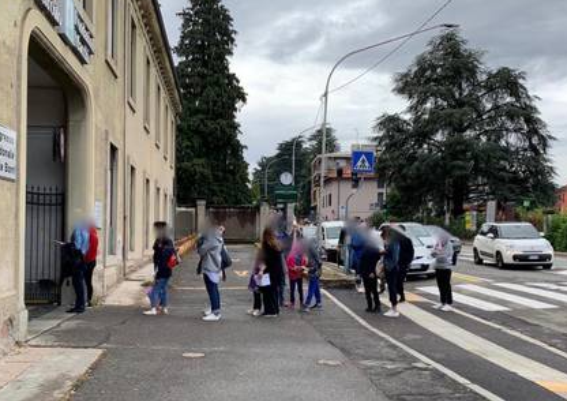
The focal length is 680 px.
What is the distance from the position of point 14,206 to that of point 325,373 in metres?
4.07

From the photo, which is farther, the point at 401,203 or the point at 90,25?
the point at 401,203

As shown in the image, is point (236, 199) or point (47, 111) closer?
point (47, 111)

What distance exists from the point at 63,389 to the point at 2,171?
2.60 metres

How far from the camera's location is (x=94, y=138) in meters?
12.3

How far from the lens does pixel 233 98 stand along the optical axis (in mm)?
51402

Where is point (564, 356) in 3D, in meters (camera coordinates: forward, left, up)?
(8.82, -3.59, -2.00)

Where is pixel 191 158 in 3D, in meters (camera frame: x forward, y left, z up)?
(48.78, 6.59, 2.96)

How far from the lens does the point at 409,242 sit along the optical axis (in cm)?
1307

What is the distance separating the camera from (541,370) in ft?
25.8

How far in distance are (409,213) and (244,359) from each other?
53.7 meters

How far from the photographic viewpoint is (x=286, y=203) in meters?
20.5

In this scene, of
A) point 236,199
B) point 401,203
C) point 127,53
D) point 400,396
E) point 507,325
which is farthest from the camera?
point 401,203

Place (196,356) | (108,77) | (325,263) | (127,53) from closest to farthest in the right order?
(196,356)
(108,77)
(127,53)
(325,263)

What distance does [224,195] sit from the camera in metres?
50.2

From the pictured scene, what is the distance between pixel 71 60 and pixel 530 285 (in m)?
12.7

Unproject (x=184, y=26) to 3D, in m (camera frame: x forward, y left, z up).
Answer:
(52.53, 7.55, 13.22)

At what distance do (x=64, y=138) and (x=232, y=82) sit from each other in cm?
4080

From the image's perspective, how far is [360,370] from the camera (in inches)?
294

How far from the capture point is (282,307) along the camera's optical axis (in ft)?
43.0

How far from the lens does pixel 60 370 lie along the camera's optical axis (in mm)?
6927

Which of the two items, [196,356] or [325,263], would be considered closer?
[196,356]

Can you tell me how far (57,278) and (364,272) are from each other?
571cm
